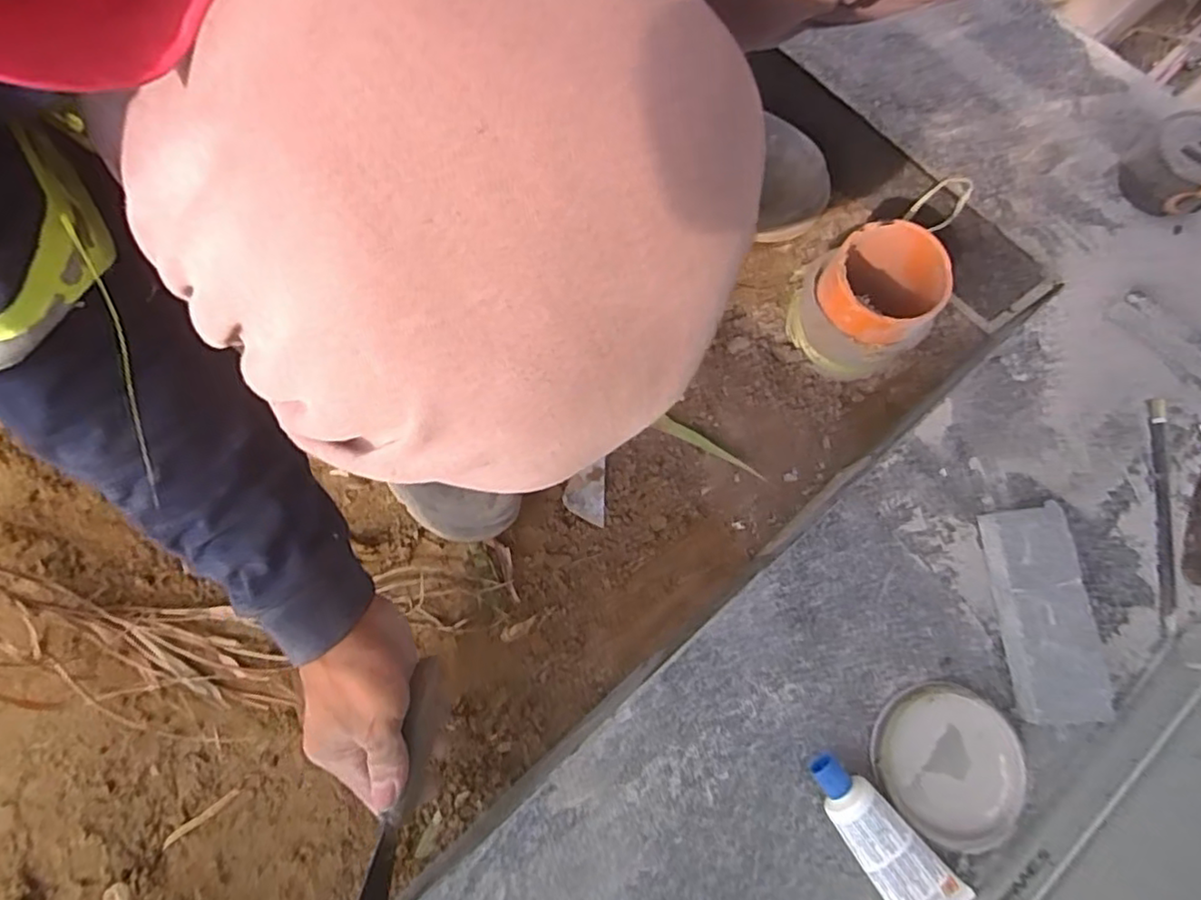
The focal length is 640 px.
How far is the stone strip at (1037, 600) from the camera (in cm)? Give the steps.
Edges: (1022, 508), (1071, 725)
True span across the view ≈ 14.0 cm
Span in the image = sqrt((1071 - 1022)^2 + (725 - 508)^2) = 222 px
Distance from the camera = focal length * true span / span in the image = 640 * 14.0 / 222 = 40.4 cm
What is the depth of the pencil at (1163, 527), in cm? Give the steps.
Edges: (1154, 399), (1167, 627)
True span across the view ≈ 15.4 cm
Span in the image = sqrt((1167 - 1154)^2 + (627 - 399)^2) = 228 px
Distance from the camera = focal length * true span / span in the image = 640 * 15.4 / 228 = 43.2 cm
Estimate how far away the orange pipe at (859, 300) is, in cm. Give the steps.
Edges: (800, 350), (942, 243)
True span across the view ≈ 14.0 cm
Span in the image = sqrt((942 - 800)^2 + (350 - 243)^2) = 178 px
Distance from the camera = focal length * true span / span in the image = 640 * 14.0 / 178 = 50.3 cm
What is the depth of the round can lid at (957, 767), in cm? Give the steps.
Edges: (948, 682), (948, 851)
True span across the view ≈ 10.2 cm
Span in the image = 851 - 682 = 169 px
Distance from the camera = focal length * true span / span in the image = 640 * 10.2 / 169 = 38.6 cm
